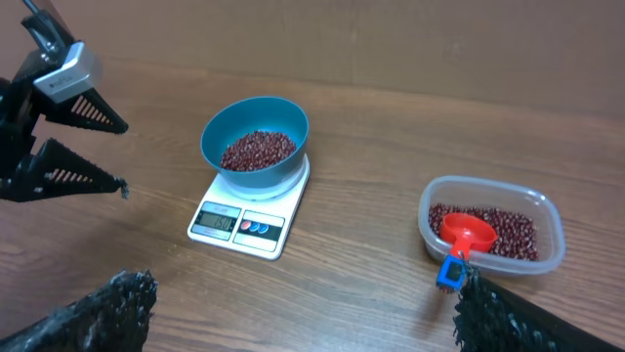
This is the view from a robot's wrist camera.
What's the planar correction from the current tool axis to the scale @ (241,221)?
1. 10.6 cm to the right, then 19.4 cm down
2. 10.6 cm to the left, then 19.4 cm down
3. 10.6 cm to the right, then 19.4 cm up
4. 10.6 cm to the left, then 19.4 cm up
2. 10.6 cm to the left, then 19.4 cm down

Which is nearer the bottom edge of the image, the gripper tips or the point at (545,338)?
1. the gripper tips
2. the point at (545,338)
2. the point at (545,338)

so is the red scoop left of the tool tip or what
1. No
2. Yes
1. No

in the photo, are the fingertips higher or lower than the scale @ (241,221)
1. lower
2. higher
1. lower

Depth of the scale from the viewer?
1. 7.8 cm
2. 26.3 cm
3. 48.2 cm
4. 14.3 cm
3. 48.2 cm

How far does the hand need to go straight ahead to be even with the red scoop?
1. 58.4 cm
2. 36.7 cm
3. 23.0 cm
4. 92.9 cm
3. 23.0 cm

